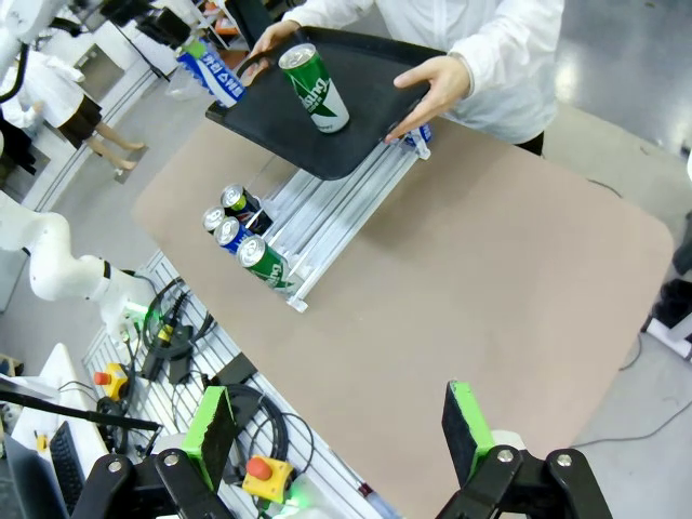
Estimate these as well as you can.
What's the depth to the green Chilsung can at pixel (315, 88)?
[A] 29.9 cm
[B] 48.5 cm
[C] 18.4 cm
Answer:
B
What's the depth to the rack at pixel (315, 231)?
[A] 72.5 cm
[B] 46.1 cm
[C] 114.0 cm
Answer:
A
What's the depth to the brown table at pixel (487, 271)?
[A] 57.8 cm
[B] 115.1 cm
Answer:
A
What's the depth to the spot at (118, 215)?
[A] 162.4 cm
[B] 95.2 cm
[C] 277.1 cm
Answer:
C
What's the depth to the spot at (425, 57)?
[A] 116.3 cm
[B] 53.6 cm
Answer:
B
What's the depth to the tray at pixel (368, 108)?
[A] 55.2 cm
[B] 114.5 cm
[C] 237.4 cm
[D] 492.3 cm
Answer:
A
